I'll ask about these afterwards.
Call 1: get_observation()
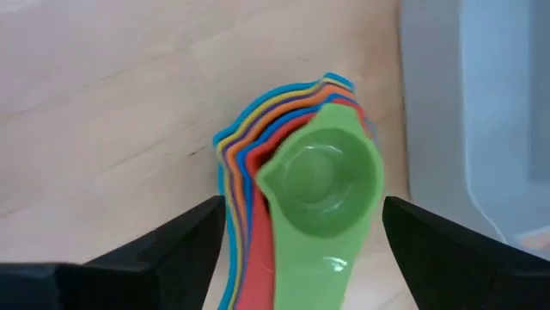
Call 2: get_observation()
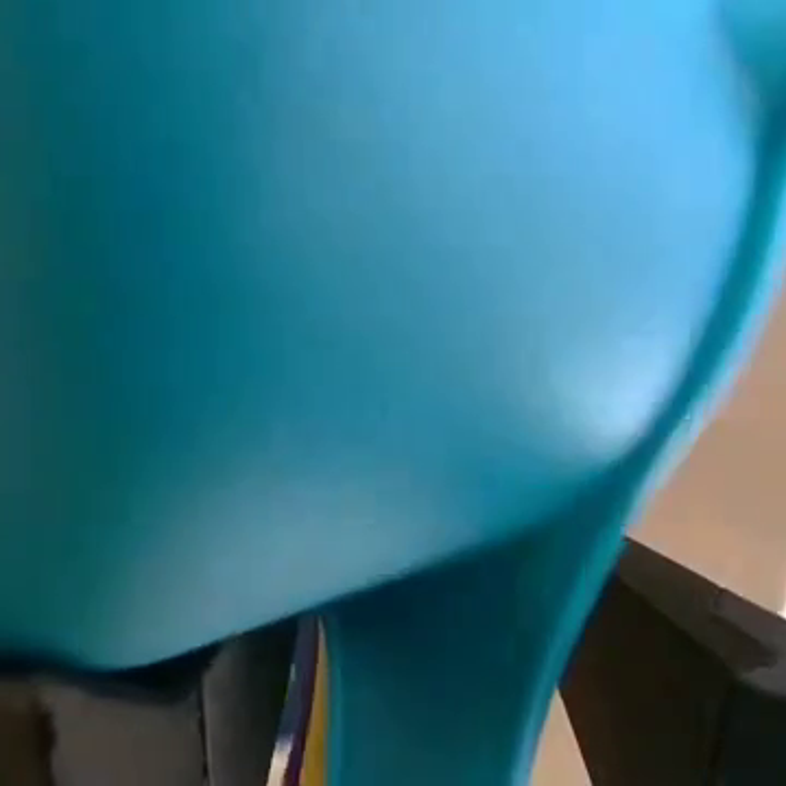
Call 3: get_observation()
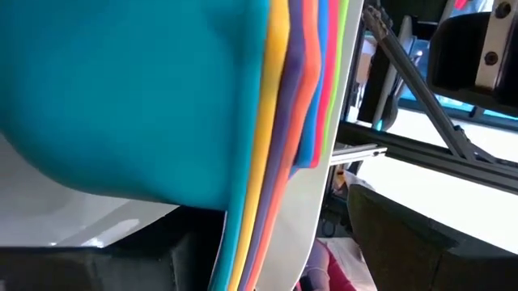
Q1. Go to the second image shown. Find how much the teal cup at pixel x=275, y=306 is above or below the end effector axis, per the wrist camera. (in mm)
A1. up: 44

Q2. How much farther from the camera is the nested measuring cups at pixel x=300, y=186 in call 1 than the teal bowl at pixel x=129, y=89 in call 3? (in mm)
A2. 59

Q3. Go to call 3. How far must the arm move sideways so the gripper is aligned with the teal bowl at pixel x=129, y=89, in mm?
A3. left: 44

